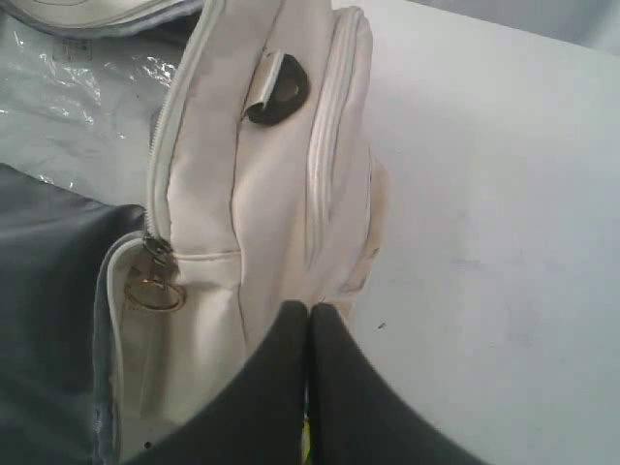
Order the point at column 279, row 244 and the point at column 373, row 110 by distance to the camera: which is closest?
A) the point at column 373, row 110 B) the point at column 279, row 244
B
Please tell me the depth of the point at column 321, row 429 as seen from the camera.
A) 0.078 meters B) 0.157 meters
A
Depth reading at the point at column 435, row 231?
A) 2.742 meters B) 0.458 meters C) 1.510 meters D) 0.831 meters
B
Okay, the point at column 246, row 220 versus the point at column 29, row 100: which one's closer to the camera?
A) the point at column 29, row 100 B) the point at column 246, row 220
B
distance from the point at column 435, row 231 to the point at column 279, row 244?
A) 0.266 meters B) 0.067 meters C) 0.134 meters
A
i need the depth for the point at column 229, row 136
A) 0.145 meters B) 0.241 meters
B
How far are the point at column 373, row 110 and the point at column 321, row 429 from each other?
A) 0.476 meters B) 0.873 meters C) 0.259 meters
A
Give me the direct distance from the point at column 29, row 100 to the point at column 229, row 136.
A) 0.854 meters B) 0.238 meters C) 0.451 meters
B
